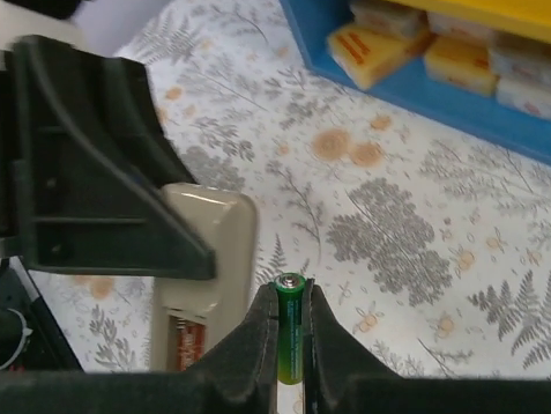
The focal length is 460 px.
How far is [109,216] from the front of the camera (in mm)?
199

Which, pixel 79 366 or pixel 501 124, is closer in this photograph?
pixel 501 124

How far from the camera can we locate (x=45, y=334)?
48.2 cm

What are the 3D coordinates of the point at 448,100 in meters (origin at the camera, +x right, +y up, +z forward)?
(0.165, 0.101, 0.429)

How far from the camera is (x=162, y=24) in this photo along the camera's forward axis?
66.7 centimetres

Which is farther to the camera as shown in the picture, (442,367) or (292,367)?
(442,367)

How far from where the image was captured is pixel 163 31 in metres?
0.657

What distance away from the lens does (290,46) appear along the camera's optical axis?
555 millimetres

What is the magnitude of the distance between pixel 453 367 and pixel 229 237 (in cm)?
23.6

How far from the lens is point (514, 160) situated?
1.285 feet

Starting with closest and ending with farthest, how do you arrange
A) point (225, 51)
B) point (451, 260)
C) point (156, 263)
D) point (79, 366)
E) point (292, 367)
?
point (292, 367)
point (156, 263)
point (451, 260)
point (79, 366)
point (225, 51)

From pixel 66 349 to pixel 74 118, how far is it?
356 millimetres

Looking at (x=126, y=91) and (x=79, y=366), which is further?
(x=79, y=366)

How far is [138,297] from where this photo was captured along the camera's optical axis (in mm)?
464

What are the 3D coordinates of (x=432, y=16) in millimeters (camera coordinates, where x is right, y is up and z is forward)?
(144, 174, 419)

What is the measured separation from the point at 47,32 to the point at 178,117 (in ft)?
1.128

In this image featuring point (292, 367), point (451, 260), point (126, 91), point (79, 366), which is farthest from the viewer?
point (79, 366)

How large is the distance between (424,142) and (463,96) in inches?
2.18

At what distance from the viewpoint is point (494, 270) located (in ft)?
1.164

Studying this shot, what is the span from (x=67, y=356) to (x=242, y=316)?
1.130 feet

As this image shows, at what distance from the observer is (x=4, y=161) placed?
0.664ft

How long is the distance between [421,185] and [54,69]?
0.314 meters

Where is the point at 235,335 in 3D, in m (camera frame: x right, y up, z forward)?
(-0.009, -0.028, 0.098)
